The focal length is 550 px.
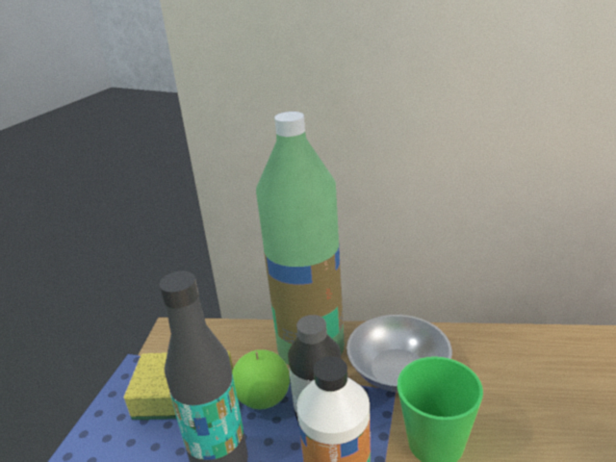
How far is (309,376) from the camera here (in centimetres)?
56.1

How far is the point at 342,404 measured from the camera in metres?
0.479

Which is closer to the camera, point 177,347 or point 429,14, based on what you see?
point 177,347

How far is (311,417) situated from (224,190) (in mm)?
578

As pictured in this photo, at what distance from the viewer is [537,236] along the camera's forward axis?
3.161 ft

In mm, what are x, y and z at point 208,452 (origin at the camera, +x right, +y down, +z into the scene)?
(-96, 213, 528)

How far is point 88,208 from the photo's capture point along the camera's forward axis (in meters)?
2.751

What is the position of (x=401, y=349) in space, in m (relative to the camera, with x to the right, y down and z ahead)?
(0.119, 0.150, 0.695)

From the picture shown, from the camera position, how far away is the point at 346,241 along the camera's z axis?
1.013m

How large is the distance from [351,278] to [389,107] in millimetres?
343

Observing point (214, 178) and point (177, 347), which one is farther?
point (214, 178)

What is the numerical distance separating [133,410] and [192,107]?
502 millimetres

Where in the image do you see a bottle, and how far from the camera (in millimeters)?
(200, 377), 483 millimeters

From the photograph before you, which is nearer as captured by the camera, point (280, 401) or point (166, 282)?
point (166, 282)

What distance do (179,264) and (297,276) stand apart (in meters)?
1.713

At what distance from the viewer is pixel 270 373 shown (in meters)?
0.605

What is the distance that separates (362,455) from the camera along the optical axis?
19.95 inches

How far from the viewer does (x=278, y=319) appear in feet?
2.168

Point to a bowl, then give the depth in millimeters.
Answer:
[394,347], 698 millimeters
